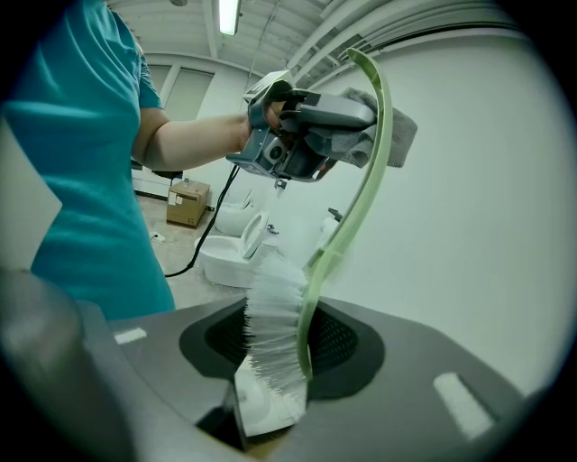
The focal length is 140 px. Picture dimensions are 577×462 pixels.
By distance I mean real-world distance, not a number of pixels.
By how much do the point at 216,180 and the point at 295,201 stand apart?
184.0 cm

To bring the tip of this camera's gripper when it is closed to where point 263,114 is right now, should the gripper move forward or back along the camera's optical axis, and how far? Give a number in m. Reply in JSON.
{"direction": "forward", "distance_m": 0.028}

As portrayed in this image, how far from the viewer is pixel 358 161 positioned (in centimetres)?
12.4

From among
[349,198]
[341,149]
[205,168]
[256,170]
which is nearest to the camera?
[341,149]

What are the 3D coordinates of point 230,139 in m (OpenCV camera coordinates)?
(-0.083, -0.136, 0.184)

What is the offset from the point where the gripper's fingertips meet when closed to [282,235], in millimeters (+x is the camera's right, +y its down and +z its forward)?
(2, 54, 1370)

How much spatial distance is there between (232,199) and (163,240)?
148.8 cm

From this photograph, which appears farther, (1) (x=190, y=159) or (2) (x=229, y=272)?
(2) (x=229, y=272)

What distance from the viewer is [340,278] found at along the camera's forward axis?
0.76 meters

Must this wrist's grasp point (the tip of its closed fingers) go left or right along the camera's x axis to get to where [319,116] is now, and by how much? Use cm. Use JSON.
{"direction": "right", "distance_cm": 4.5}

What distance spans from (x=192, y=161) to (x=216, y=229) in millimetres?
2058

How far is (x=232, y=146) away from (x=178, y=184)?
7.275ft

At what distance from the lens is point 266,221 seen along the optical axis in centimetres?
116.5

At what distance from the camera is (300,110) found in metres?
0.12

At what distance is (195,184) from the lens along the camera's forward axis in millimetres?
2012

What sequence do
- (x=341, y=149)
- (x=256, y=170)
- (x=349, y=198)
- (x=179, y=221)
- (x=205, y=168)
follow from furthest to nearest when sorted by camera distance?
(x=205, y=168), (x=179, y=221), (x=349, y=198), (x=256, y=170), (x=341, y=149)

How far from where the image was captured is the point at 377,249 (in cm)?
60.0

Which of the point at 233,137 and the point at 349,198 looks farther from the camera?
the point at 349,198

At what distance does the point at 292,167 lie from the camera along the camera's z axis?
18.4 cm

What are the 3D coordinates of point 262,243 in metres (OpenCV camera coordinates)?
(-0.174, 0.145, 1.147)

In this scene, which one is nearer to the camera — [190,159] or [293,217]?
[190,159]

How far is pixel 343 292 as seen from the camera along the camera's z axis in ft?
2.34

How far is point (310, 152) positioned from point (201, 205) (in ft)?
7.42

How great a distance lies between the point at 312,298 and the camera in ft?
0.26

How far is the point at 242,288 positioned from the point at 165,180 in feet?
8.46

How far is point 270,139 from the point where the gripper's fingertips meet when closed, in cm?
16.6

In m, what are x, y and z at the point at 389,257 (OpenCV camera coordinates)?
(0.501, 0.147, 0.530)
